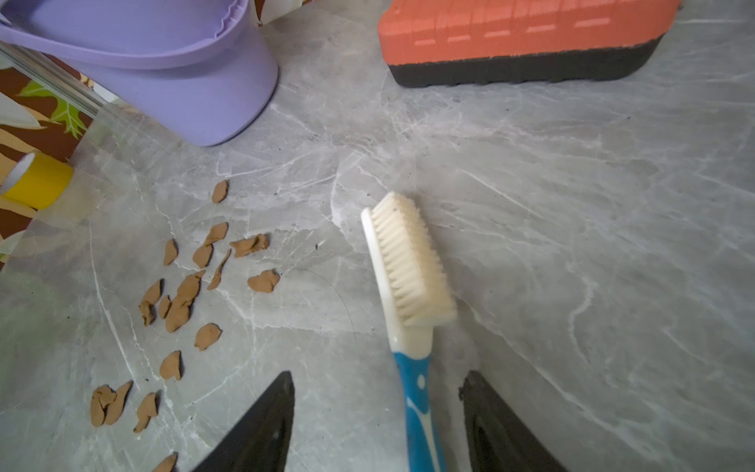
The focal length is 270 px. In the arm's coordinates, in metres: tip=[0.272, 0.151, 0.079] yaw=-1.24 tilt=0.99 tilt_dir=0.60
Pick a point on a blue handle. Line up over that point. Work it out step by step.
Blue handle: pixel (416, 387)
Spot straight below the gripper: (411, 384)
Gap right in the image: about 0.002 m
Gap up in the image: about -0.001 m
Image right, in the arm's axes = (cos(yaw), sin(yaw)) = (cos(-1.24), sin(-1.24)) = (0.325, -0.946)
Image up, in the arm's axes = (-sin(yaw), cos(yaw)) = (0.946, 0.325)
Move = gap right * image right + gap up * image up = 0.002 * (0.325, -0.946) + (-0.001) * (0.946, 0.325) = (0.000, -0.002) m
Target = tip + move = (0.272, 0.151) + (0.000, -0.002) = (0.272, 0.149) m
Distance to move = sqrt(0.000^2 + (-0.002)^2) = 0.002 m
Lined up to begin with (within 0.02 m)? 0.002 < 0.02, so yes
